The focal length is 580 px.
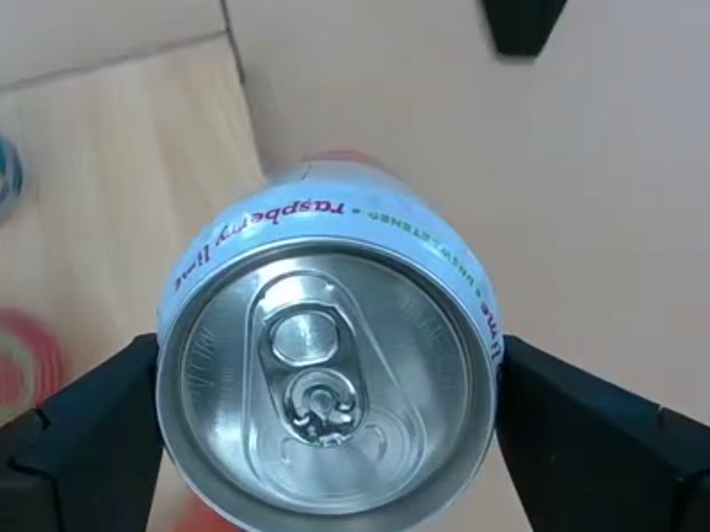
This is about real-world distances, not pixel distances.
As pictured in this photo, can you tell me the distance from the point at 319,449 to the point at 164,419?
2.6cm

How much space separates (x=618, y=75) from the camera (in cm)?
33.5

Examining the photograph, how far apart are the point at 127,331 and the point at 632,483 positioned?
0.776ft

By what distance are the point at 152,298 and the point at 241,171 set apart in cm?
7.5

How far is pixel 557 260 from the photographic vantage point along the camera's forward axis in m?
0.33

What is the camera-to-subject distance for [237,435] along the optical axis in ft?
0.32

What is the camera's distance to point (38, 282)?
261mm

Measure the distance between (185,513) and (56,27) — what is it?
0.27 meters

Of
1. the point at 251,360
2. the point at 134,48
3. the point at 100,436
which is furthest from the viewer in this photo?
the point at 134,48

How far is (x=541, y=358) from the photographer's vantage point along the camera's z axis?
0.324ft

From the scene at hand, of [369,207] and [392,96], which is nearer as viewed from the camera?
[369,207]

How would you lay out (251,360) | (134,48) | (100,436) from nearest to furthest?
(100,436), (251,360), (134,48)

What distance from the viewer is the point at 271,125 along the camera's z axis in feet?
1.03

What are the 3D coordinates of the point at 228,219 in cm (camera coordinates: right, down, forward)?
(-2.1, -0.8, 9.5)

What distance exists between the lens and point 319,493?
9.9 centimetres

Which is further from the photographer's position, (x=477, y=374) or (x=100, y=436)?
(x=477, y=374)

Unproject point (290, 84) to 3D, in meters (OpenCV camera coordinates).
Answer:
(-0.036, -0.101, 0.317)

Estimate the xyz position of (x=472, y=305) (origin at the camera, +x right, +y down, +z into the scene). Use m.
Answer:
(0.018, 0.006, 0.094)

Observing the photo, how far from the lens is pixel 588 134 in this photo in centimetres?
33.1

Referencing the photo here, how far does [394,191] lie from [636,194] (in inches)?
10.85

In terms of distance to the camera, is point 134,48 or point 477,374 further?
point 134,48

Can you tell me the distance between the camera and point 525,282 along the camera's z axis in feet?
1.06
